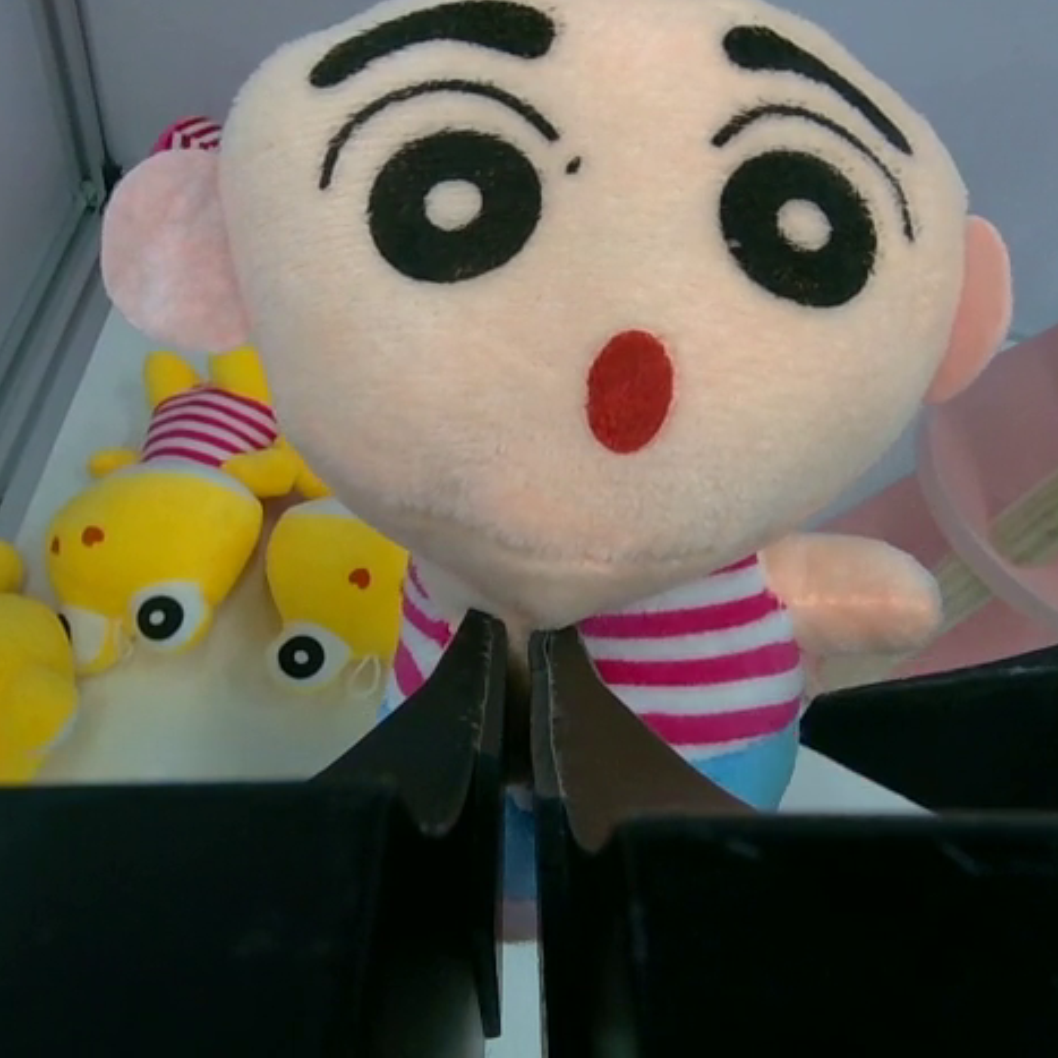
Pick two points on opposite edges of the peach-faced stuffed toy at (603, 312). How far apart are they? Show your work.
Real size ≈ 12.5 cm
Endpoints: (123, 312), (1007, 312)
Size in the image = 1007 − 123 = 884 px
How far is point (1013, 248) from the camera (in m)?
0.78
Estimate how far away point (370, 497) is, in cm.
11.4
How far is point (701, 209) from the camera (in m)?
0.11
